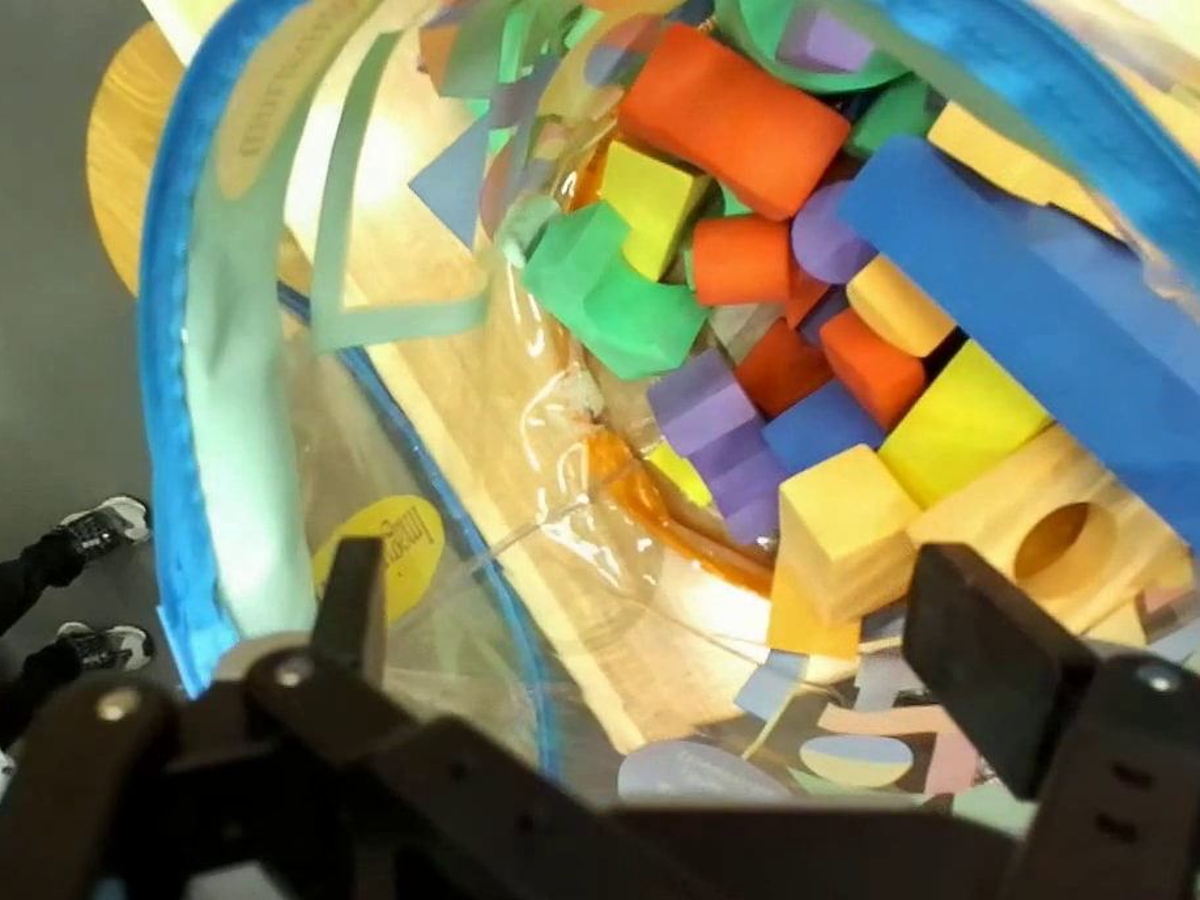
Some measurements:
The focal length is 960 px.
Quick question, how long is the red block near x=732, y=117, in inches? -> 3.0 inches
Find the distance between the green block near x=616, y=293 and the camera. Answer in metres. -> 0.434 metres
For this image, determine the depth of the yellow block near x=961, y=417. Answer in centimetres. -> 33.7 centimetres
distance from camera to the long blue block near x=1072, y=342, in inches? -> 11.3 inches
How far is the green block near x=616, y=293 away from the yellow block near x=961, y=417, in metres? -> 0.157 metres
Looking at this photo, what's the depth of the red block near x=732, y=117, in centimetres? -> 34.4 centimetres
